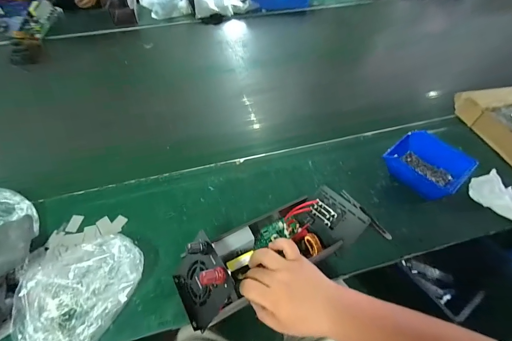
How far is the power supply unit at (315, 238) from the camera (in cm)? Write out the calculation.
Opposite edges: (177, 293), (360, 204)
True span ≈ 33.1 cm
Apparent span = sqrt((360 - 177)^2 + (293 - 204)^2) = 203 px
Focal length ≈ 260 px
Distance = focal length * true span / apparent span = 260 * 33.1 / 203 = 42.4 cm
